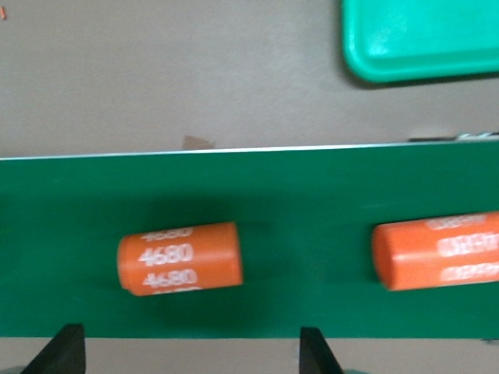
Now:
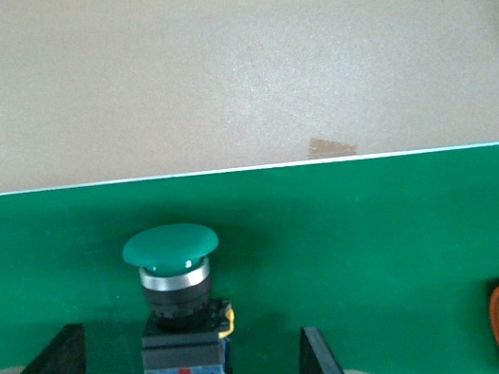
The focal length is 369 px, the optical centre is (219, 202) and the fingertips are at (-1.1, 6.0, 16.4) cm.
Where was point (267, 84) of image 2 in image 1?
[154, 96]
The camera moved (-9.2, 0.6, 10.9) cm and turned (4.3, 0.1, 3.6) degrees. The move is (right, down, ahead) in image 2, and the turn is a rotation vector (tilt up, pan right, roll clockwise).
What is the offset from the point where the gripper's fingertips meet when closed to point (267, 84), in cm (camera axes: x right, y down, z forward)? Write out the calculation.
Match in image 1: (154, 96)
Lens distortion: small
Without the rotation = (154, 96) rotated by (-4.3, -0.1, -3.6) degrees = (149, 130)
Parallax in x = 149 - 267 = -118 px
Pixels from centre = 149 - 219 = -70 px
Depth = (focal length * move right - pixels from centre * move ahead) / parallax = (369 * (-9.2) - (-70) * 10.9) / (-118) = (-3394.8 - (-763)) / (-118) = -2631.8 / (-118) = 22.3 cm
Right of the camera = (x - centre x) * depth / focal length = (267 - 219) * 22.3 / 369 = 2.9 cm
Down from the camera = (y - centre y) * depth / focal length = (84 - 202) * 22.3 / 369 = -7.1 cm
Offset = (right, down, depth) - fingertips = (2.9, -7.1, 22.3) - (-1.1, 6.0, 16.4) = (4.0, -13.1, 5.9) cm
Between the fingers? no
